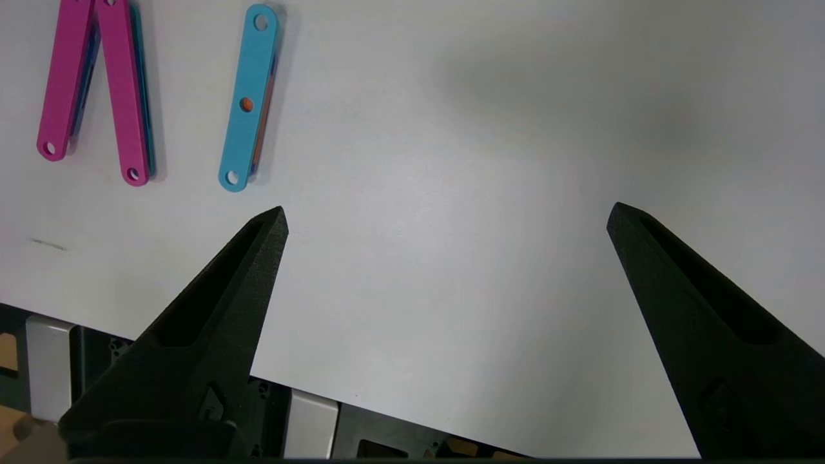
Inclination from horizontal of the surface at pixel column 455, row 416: 0 degrees
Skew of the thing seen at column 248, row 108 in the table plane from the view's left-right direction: 71 degrees
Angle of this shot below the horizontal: 69 degrees
